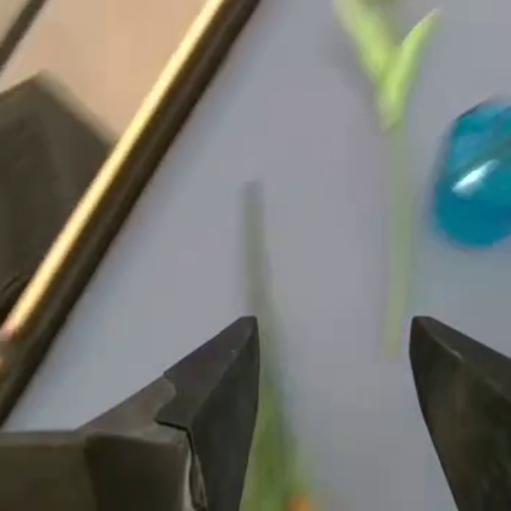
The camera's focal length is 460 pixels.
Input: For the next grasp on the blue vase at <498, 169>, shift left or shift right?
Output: right
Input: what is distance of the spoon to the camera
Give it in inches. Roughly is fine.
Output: no spoon in view
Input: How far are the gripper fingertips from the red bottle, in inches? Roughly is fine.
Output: not found
